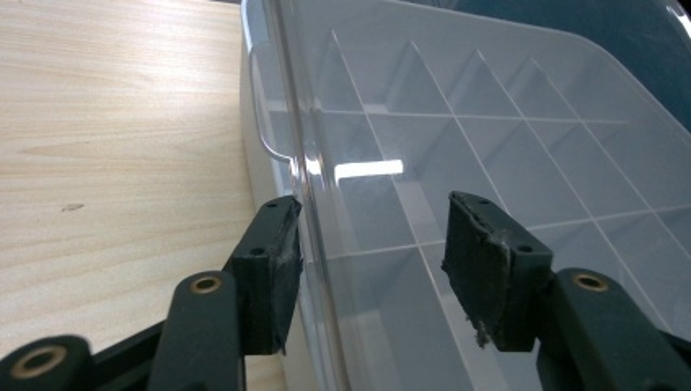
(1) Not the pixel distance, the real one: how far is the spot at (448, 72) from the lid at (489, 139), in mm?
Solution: The distance is about 56 mm.
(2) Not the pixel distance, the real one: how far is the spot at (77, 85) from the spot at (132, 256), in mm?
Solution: The distance is about 121 mm.
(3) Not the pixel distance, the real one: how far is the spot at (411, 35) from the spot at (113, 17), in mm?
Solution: The distance is about 213 mm.
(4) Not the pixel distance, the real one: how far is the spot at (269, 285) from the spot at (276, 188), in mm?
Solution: The distance is about 66 mm.
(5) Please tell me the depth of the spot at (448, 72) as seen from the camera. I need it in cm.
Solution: 24.3 cm or so.
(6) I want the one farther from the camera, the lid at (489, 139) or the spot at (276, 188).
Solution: That would be the lid at (489, 139).
